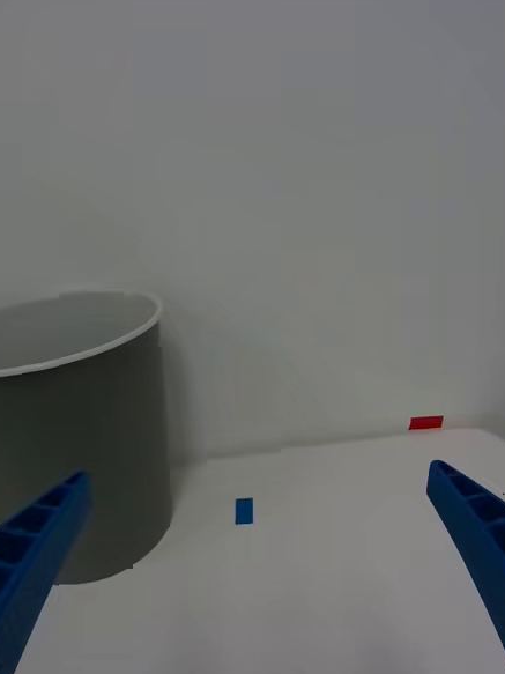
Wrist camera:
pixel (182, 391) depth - 55 cm
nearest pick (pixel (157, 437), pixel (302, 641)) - pixel (302, 641)
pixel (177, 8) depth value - 40 cm
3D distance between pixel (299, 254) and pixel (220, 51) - 21 cm
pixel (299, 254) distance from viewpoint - 50 cm
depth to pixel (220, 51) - 42 cm
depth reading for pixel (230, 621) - 36 cm
